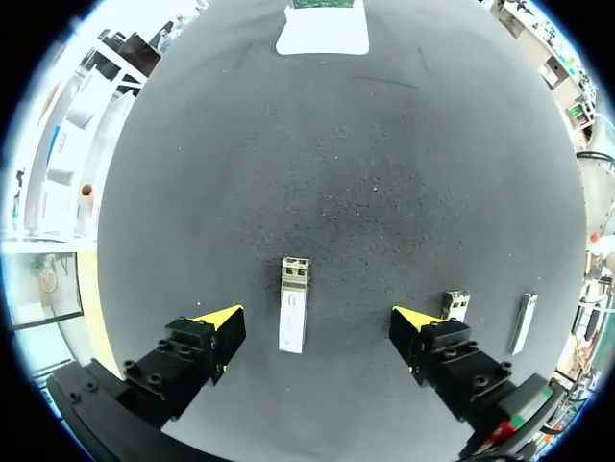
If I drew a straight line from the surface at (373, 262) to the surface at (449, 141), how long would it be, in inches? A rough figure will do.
4 in
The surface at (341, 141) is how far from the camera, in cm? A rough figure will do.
11 cm
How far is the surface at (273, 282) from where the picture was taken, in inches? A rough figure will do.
5 in
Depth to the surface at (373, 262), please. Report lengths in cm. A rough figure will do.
11 cm
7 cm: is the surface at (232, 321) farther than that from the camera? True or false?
true
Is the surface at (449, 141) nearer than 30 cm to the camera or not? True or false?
true
